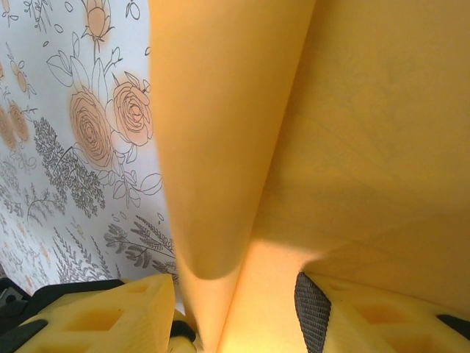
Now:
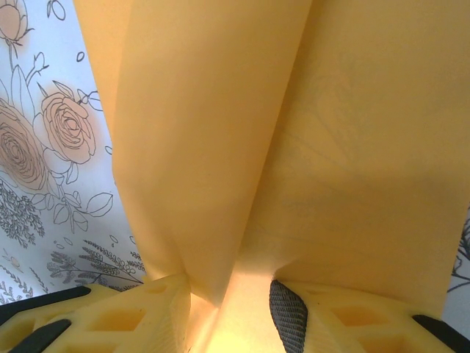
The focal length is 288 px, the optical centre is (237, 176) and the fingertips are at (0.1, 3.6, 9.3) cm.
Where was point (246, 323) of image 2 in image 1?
[272, 310]
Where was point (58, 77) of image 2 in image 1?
[129, 68]
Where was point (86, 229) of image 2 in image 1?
[138, 206]
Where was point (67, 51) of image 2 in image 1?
[138, 45]
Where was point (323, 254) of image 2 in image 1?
[353, 250]
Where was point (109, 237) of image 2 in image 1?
[156, 214]
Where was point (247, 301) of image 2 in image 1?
[274, 289]
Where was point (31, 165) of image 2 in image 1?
[101, 145]
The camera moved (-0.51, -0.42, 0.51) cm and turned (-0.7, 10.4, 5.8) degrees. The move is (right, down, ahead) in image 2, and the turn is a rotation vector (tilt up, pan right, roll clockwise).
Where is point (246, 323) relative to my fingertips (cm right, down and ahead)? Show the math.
Same point in image 1: (272, 310)
Lens distortion: small
Corrected for the turn = (272, 310) rotated by (0.7, -10.4, -5.8) degrees = (233, 303)
Shift in y = 303 - 323 = -20 px
Pixels from centre = 303 - 176 = 127 px
Depth = (focal length · move down - pixels from centre · move ahead) / shift = (288 · (-0.42) - 127 · 0.51) / (-20) = (-120.96 - 64.77) / (-20) = -185.73 / (-20) = 9.3 cm
Right of the camera = (x - centre x) · depth / focal length = (246 - 237) · 9.3 / 288 = 0.3 cm
Down from the camera = (y - centre y) · depth / focal length = (323 - 176) · 9.3 / 288 = 4.7 cm
Offset = (right, down, depth) - fingertips = (0.3, 4.7, 9.3) - (0.1, 3.6, 9.3) = (0.2, 1.1, 0.0) cm
Between the fingers? maybe
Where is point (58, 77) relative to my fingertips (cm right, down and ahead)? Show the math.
Same point in image 1: (129, 68)
Lens distortion: small
Corrected for the turn = (129, 68) rotated by (0.7, -10.4, -5.8) degrees = (51, 69)
Shift in y = 69 - 77 = -8 px, too small to triangulate
Depth ≈ 9.4 cm
Right of the camera = (x - centre x) · depth / focal length = (58 - 237) · 9.4 / 288 = -5.8 cm
Down from the camera = (y - centre y) · depth / focal length = (77 - 176) · 9.4 / 288 = -3.2 cm
Offset = (right, down, depth) - fingertips = (-5.8, -3.2, 9.4) - (0.1, 3.6, 9.3) = (-5.9, -6.8, 0.1) cm
Between the fingers? no
